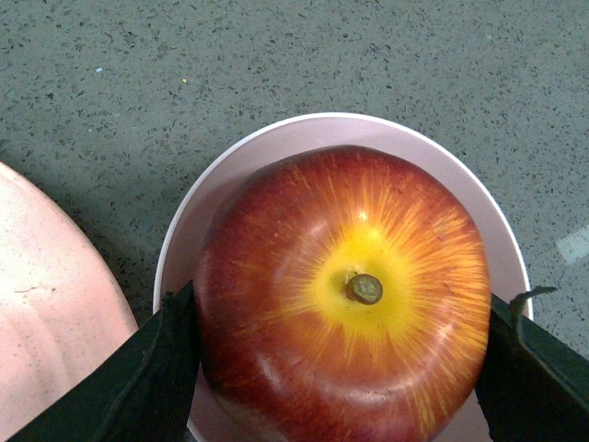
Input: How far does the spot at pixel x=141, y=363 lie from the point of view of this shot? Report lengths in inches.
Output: Estimated at 2.7 in.
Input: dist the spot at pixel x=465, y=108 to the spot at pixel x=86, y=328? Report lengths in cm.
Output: Roughly 20.1 cm in a straight line.
